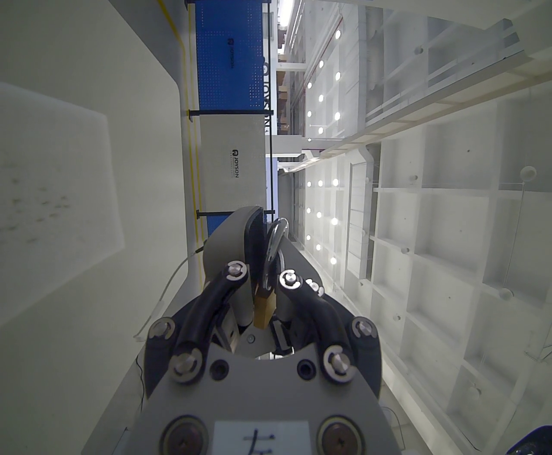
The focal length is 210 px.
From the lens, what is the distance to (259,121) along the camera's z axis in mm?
2712

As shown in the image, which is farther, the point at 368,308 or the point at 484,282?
the point at 368,308

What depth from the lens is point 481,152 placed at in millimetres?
2982

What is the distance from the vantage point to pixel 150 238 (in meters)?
0.423

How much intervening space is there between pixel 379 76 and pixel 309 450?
19.627 feet

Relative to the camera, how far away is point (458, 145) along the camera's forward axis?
331.8 cm

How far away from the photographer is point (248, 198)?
2910mm

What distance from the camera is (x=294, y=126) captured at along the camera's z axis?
23.438 ft

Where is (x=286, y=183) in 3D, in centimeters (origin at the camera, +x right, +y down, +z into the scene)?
(65.2, -161.5, 761.1)

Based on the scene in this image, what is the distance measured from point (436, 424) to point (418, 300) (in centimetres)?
225.2

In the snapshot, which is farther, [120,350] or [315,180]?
[315,180]

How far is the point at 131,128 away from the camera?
0.341m

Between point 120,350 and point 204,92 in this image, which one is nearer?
point 120,350

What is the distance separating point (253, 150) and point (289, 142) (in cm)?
316.5

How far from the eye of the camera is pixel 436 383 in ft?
12.497

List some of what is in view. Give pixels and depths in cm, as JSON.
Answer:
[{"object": "shackle", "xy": [277, 246], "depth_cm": 11.7}, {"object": "padlock", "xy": [264, 308], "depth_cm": 12.3}]

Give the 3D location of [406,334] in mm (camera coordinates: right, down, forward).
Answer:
(3056, 2384, 4414)

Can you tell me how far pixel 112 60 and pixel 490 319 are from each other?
5.101 metres
